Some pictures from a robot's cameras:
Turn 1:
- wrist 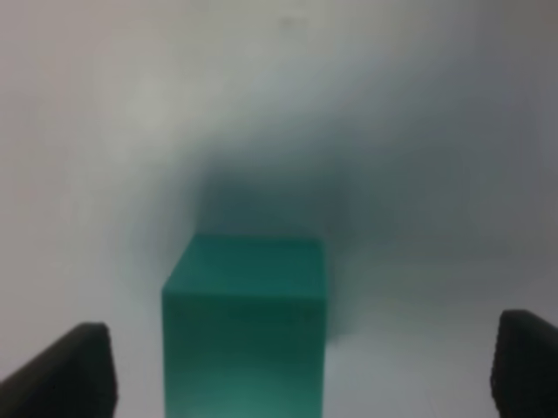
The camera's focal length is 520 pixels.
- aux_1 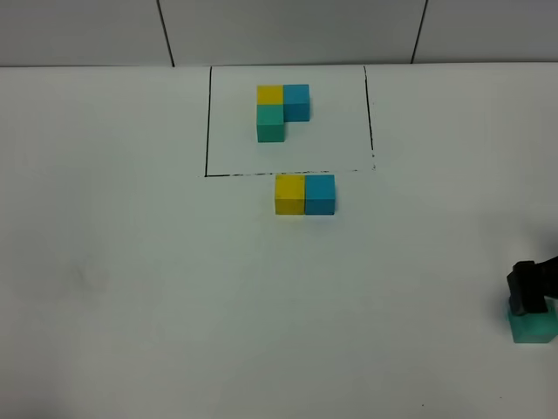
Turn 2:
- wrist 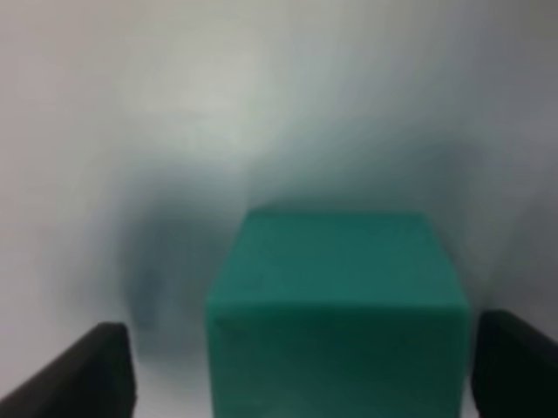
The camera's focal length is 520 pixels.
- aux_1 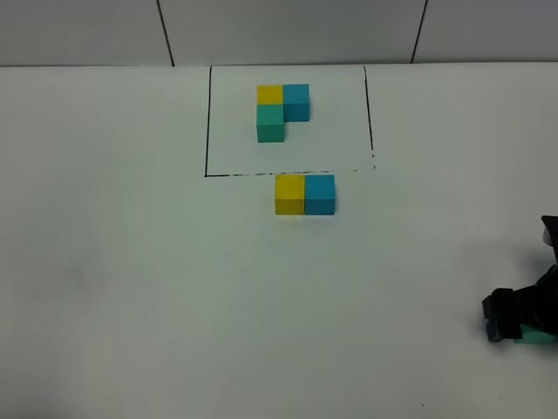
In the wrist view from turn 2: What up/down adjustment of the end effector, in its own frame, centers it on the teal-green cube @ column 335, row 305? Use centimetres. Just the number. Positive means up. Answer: 2.7
